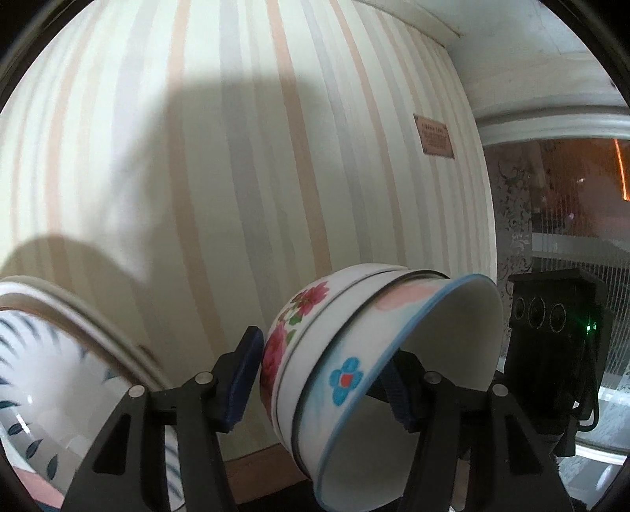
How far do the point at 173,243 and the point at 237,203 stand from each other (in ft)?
0.15

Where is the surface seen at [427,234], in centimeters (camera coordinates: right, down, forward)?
(11.2, -3.2, 22.9)

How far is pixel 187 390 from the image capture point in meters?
0.06

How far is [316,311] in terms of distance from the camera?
0.09m

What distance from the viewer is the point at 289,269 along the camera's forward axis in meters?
0.16

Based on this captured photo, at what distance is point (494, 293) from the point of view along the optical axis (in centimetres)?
9.4

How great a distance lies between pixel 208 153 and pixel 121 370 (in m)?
0.15

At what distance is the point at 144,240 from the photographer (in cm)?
11.2

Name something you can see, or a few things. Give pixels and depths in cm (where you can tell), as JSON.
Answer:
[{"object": "orange glow", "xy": [621, 172]}, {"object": "small brown label", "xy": [434, 136], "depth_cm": 23.0}, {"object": "patterned grey panel", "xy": [512, 221], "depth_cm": 41.7}, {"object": "striped cloth", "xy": [244, 166], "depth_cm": 13.7}]

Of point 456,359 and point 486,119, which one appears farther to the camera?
point 486,119

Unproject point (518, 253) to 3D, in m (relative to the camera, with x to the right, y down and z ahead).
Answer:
(0.475, -0.028, 0.426)

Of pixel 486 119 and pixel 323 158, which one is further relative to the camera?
pixel 486 119

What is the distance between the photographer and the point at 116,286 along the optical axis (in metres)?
0.10

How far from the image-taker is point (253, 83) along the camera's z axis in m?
0.13

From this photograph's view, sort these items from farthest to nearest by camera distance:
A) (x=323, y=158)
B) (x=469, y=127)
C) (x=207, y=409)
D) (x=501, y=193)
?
(x=501, y=193) > (x=469, y=127) > (x=323, y=158) > (x=207, y=409)

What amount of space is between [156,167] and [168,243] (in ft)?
0.15

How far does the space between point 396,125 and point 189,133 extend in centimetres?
18.3

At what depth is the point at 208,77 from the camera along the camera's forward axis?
114 millimetres
